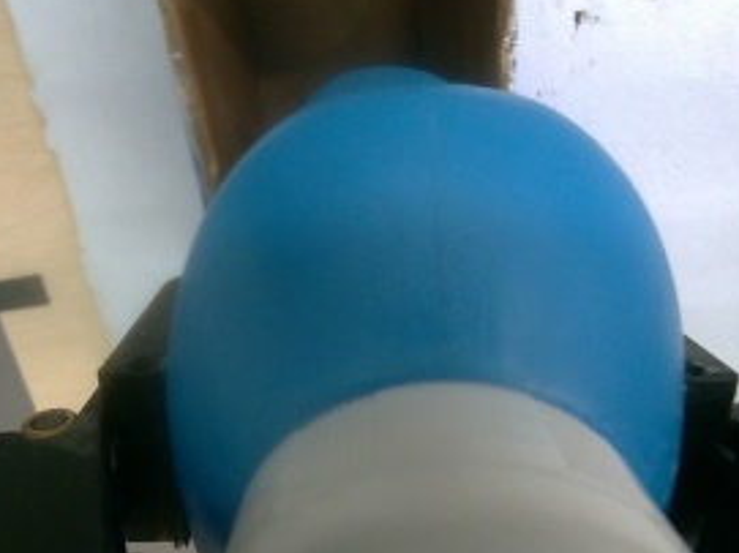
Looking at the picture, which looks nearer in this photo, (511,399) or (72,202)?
(511,399)

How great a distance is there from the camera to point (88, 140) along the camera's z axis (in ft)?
1.104

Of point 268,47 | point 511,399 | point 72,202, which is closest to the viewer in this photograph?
point 511,399

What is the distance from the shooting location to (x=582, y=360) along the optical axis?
0.226ft

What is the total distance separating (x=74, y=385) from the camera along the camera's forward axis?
399 mm

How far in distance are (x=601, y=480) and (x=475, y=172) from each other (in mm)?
37

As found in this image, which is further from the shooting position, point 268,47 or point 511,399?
point 268,47

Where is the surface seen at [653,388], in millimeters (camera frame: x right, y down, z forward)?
(35, 14, 75)

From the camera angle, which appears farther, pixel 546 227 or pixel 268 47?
pixel 268 47

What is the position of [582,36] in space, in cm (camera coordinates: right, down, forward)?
(11.5, -13.0, 33.2)

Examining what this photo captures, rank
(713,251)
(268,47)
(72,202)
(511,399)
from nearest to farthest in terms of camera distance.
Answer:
(511,399)
(268,47)
(72,202)
(713,251)

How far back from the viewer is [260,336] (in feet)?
0.227

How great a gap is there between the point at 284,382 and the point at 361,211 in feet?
0.072

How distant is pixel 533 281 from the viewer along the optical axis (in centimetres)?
6.9

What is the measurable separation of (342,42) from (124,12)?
120 millimetres

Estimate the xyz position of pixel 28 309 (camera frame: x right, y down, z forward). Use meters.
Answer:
(-0.228, 0.022, 0.379)

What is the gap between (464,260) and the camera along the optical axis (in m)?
0.068

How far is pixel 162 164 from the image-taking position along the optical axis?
343 mm

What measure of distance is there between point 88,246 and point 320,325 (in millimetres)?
339

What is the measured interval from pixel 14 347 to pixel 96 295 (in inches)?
3.10

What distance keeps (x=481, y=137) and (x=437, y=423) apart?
0.038 m

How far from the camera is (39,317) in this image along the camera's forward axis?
1.251 feet

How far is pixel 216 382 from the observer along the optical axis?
0.232ft
